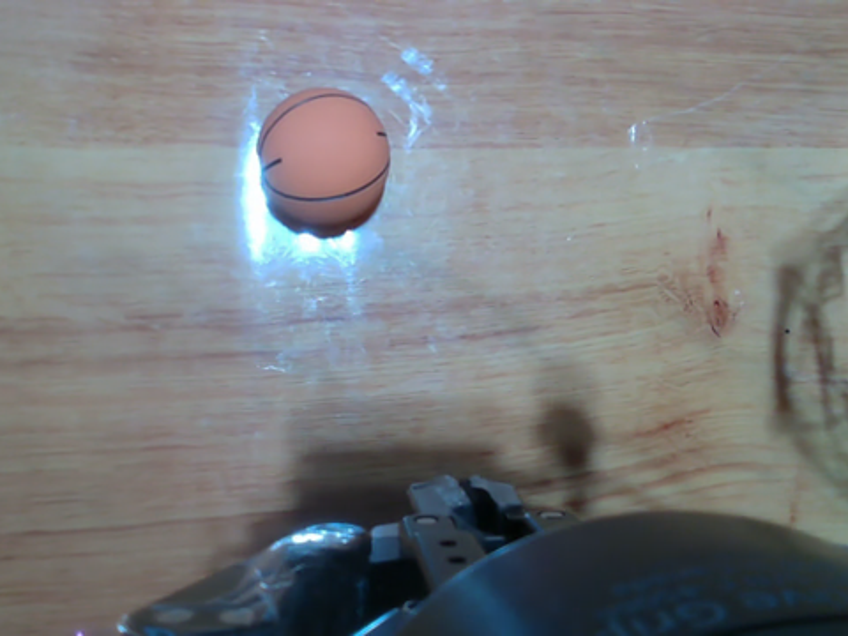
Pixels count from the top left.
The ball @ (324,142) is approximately six centimetres in width.
